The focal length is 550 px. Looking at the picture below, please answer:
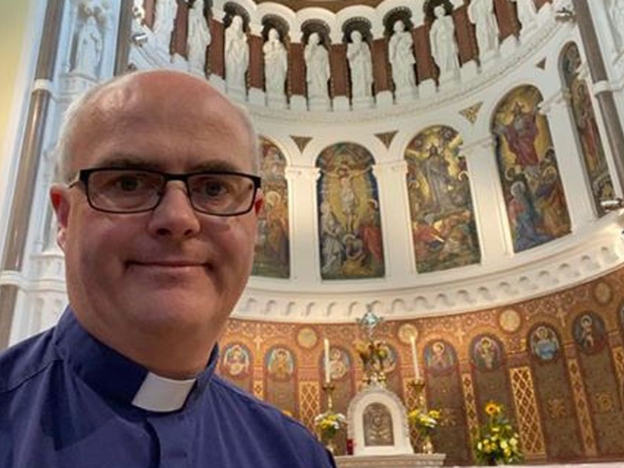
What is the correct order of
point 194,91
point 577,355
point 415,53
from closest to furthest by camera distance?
point 194,91 → point 577,355 → point 415,53

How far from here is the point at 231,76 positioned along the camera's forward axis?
12.7m

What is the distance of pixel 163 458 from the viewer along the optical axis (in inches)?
34.5

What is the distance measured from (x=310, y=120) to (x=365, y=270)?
12.5 feet

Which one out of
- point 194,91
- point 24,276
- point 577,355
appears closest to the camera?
point 194,91

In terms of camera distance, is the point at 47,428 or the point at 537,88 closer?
the point at 47,428

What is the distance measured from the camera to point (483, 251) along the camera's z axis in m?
10.8

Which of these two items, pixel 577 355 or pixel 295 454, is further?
pixel 577 355

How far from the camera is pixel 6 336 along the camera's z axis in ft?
14.9

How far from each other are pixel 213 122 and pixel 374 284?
1064cm

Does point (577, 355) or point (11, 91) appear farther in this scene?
point (577, 355)

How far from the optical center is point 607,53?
7664 millimetres

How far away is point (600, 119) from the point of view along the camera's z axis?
809 centimetres

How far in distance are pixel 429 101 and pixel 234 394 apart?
1204 cm

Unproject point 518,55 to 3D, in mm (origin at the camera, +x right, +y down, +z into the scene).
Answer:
(4062, -3511, 10926)

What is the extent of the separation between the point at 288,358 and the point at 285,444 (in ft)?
31.8

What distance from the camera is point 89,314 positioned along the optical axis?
91 centimetres

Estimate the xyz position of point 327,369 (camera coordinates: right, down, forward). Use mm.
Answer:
(263, 2338, 9478)

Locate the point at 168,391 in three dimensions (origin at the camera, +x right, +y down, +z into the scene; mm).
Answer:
(-247, 271, 940)

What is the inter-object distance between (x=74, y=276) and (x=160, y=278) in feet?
0.50

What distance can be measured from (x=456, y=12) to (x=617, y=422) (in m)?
9.36

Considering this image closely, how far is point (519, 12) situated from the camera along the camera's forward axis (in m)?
11.3

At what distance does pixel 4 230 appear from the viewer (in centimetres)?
482
